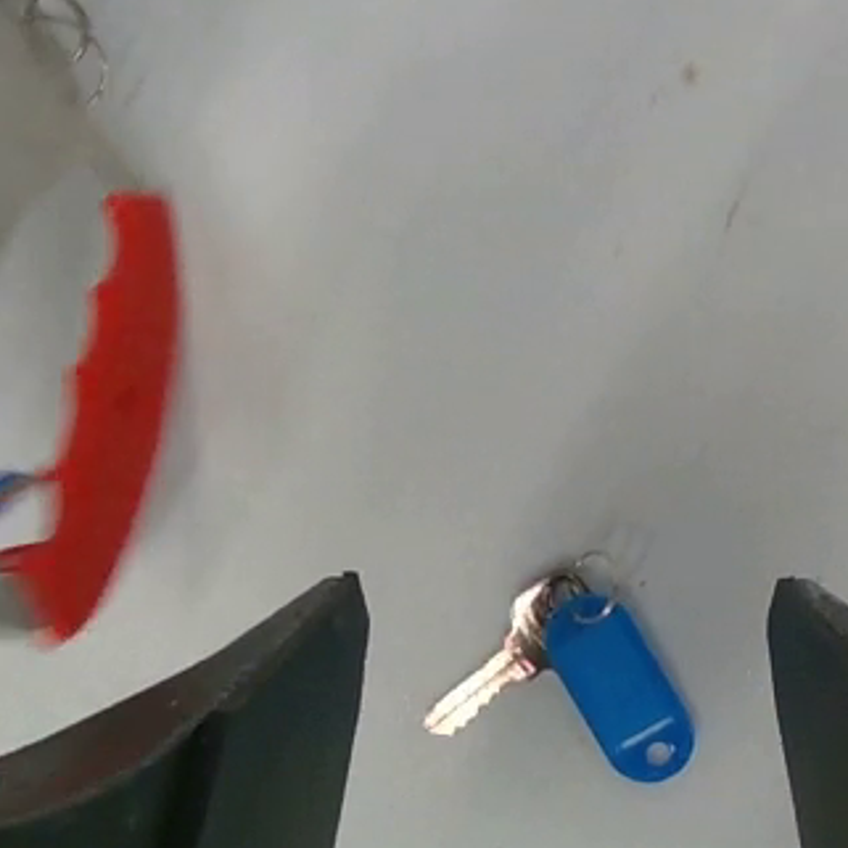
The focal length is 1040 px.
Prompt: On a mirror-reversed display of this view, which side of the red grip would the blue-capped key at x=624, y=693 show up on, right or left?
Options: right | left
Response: left

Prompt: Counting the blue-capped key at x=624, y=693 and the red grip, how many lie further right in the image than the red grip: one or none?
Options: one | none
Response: one

